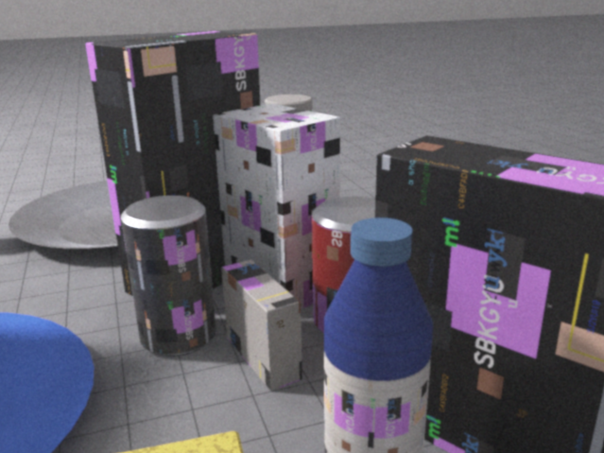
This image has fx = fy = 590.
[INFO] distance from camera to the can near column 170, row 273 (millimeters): 458
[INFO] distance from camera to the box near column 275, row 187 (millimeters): 502
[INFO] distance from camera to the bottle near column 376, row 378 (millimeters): 290
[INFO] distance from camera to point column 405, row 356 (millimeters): 287
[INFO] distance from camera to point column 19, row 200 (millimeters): 862
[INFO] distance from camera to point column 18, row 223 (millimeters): 719
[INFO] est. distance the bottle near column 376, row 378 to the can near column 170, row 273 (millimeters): 221
